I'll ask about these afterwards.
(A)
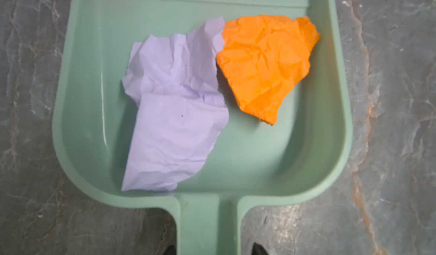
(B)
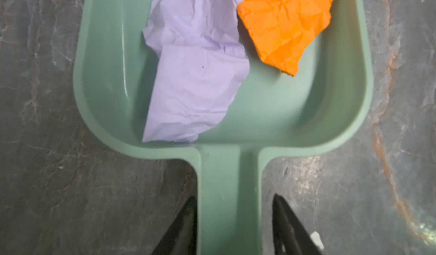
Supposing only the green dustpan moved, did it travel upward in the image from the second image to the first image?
no
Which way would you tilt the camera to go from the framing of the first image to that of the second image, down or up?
down
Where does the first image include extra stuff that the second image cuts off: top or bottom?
top
